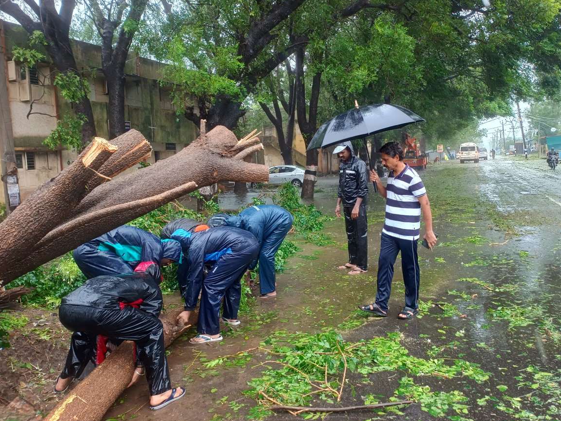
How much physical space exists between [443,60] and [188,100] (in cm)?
907

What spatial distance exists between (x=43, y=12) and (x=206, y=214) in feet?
20.4

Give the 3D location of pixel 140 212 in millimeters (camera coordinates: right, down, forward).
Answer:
(-1013, 16, 3200)

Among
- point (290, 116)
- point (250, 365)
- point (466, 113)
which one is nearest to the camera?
point (250, 365)

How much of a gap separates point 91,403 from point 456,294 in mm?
4100

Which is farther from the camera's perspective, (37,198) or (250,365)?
(250,365)

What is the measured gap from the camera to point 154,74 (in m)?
18.3

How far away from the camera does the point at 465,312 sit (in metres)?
4.65

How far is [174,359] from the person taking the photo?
4071 mm

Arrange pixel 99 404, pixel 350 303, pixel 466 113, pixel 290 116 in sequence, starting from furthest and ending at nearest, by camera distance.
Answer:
pixel 466 113, pixel 290 116, pixel 350 303, pixel 99 404

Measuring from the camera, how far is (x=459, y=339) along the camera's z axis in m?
4.01

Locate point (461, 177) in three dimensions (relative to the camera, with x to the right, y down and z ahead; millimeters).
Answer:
(11181, -2070, 27131)

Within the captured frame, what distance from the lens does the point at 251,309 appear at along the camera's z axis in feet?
17.6

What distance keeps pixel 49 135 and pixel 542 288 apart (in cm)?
1388

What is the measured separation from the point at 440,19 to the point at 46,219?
1241 centimetres

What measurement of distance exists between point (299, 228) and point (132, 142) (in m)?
7.38

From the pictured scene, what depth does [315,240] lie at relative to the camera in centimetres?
934

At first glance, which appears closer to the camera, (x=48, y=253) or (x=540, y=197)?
(x=48, y=253)

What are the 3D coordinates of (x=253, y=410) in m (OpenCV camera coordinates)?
(-0.19, 1.42, 3.12)

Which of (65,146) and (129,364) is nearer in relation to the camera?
(129,364)

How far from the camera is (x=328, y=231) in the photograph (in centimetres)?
1047

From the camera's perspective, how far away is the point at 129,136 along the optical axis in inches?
135

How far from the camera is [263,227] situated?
5568mm
